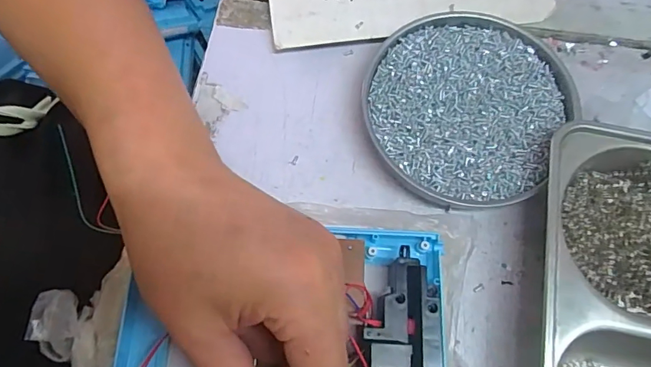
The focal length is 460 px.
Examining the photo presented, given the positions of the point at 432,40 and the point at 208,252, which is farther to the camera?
the point at 432,40

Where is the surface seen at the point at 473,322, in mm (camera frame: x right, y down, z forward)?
(89, 83, 276)

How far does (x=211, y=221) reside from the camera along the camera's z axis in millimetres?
174

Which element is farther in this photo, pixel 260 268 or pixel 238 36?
pixel 238 36

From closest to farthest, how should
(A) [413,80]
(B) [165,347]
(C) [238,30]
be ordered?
1. (B) [165,347]
2. (A) [413,80]
3. (C) [238,30]

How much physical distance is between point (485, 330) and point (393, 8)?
0.230 m

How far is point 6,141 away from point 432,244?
12.85 inches

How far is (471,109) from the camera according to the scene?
1.004 feet

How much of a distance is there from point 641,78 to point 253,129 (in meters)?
0.280

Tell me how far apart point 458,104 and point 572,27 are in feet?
0.374

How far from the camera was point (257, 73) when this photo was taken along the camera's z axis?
330mm

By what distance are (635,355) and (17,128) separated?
45.2 centimetres

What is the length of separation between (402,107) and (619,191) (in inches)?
5.55

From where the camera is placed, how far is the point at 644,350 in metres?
0.260

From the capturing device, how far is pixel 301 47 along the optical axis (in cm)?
33.3

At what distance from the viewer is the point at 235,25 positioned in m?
0.343

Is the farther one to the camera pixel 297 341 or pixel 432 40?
pixel 432 40

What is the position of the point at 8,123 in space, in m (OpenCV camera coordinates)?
(-0.246, -0.046, 0.353)

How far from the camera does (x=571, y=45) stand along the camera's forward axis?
334mm

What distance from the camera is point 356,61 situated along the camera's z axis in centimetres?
33.2

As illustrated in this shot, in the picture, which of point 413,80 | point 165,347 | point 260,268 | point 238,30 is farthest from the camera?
point 238,30

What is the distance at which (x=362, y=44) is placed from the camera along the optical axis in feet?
1.095

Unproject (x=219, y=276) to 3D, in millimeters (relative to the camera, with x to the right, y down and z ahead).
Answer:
(-39, 34, 167)
